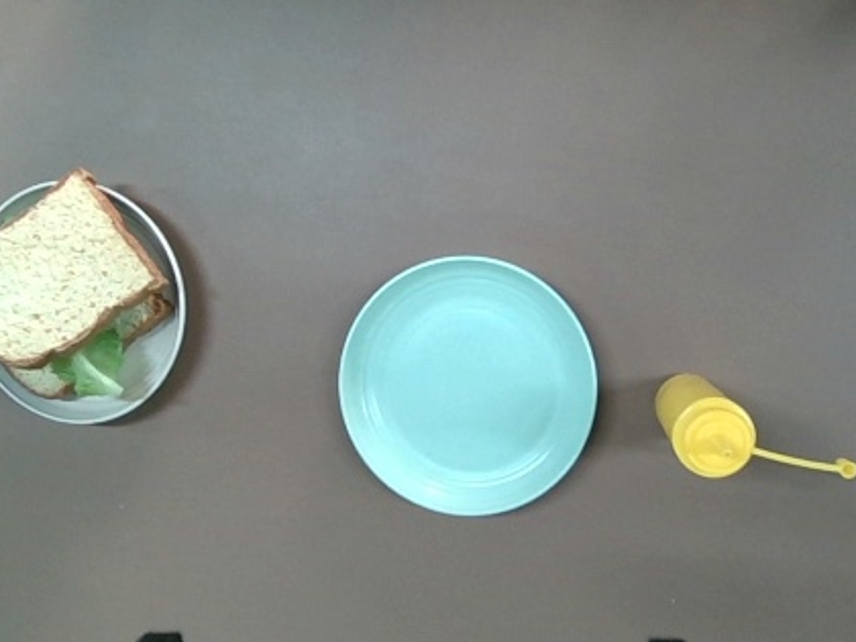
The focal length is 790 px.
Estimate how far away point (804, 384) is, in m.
0.58
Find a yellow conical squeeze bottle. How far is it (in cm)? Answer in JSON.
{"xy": [710, 431], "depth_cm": 45.3}
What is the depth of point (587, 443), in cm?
61.6
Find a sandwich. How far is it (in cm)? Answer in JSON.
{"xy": [58, 288], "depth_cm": 59.6}
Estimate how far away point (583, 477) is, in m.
0.62
